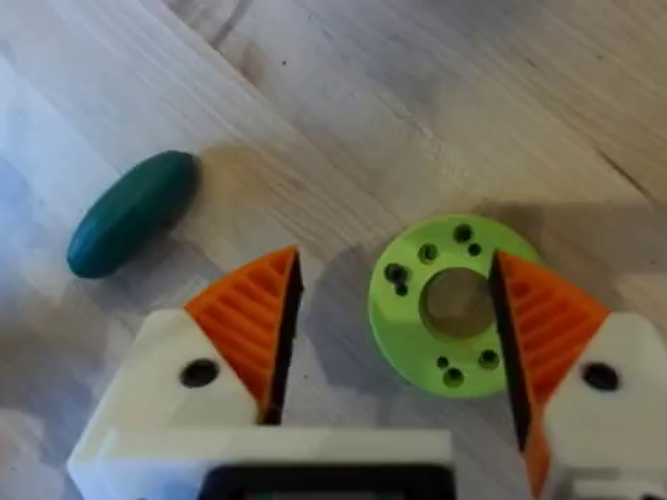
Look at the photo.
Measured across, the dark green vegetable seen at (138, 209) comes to 3.2 cm.
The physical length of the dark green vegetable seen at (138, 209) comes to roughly 8.8 cm.
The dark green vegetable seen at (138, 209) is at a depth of 26.4 cm.
